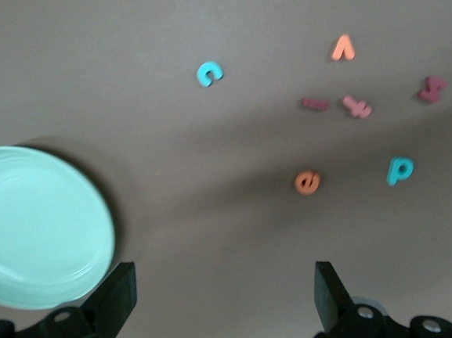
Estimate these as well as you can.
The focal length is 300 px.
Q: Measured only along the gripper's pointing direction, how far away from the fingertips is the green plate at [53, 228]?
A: 0.186 meters
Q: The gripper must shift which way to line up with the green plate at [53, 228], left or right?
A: left
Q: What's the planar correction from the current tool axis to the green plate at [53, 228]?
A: 0.215 meters to the left / 0.043 meters down
